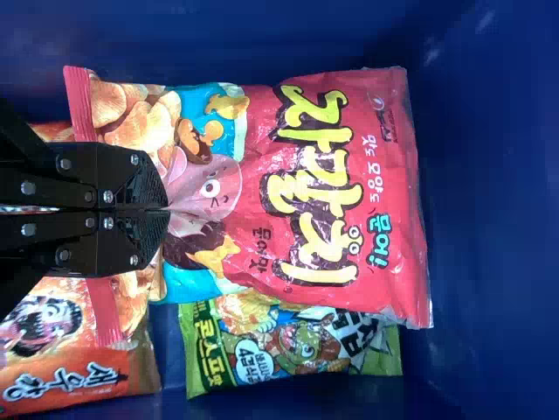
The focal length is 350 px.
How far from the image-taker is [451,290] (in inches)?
11.40

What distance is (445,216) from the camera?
0.293 m

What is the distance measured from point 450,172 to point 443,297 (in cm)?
10.8

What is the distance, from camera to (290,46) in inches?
10.81

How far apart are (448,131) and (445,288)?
0.437ft

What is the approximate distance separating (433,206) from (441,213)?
0.011 m

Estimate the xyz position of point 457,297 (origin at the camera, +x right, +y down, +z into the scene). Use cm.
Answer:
(14.4, 7.4, 28.4)

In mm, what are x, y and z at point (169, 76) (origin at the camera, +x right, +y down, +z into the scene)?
(-98, -112, 293)

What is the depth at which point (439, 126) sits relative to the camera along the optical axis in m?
0.292

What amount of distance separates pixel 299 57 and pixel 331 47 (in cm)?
2.8

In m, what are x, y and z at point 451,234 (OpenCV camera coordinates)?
(0.140, 0.023, 0.286)

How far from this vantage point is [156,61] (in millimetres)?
274

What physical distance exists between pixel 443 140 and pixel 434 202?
0.054m

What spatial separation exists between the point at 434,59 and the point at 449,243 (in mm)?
157

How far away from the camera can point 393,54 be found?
0.977ft

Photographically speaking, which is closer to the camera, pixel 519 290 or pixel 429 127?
pixel 519 290

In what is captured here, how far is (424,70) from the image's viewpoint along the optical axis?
0.305 meters

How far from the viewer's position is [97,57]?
26.1 centimetres

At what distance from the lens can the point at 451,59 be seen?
10.78 inches
